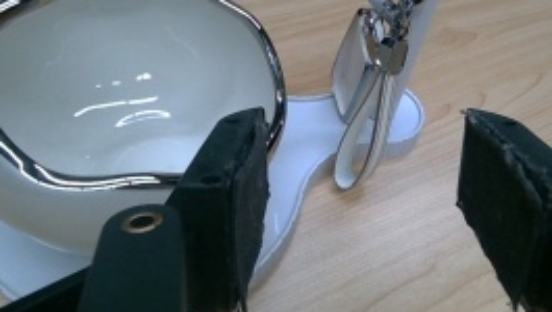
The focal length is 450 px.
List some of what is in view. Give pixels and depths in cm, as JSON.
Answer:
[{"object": "bowl", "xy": [117, 88], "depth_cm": 24.1}]

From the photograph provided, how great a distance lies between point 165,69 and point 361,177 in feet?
0.40

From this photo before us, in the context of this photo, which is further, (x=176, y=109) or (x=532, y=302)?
(x=176, y=109)

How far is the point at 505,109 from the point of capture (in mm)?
316

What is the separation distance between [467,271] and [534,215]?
187 millimetres

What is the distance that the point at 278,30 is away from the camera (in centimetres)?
35.7

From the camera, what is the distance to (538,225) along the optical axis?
0.229ft

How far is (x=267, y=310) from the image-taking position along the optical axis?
22.5 centimetres

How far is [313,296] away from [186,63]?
13.8cm

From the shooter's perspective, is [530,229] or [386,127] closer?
[530,229]

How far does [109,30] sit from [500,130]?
0.669ft

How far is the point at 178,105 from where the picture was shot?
25.5 centimetres

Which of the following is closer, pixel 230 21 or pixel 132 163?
pixel 230 21

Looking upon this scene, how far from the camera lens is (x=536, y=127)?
1.002ft

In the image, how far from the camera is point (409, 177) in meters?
0.28

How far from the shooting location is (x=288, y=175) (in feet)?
0.84

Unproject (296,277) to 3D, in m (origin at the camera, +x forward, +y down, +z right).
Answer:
(0.235, 0.061, 0.011)

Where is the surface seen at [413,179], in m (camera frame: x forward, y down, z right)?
(0.274, 0.015, 0.085)
